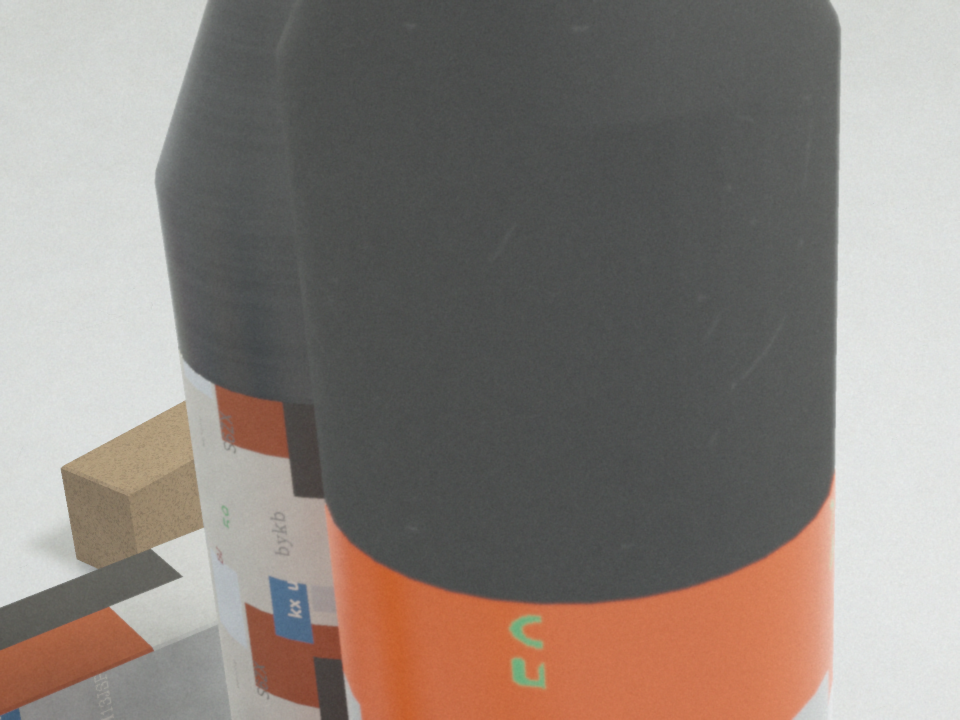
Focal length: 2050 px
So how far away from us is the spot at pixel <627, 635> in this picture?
31.8cm.
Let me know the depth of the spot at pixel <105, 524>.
61.7cm.
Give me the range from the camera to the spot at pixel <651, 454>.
30.5cm.
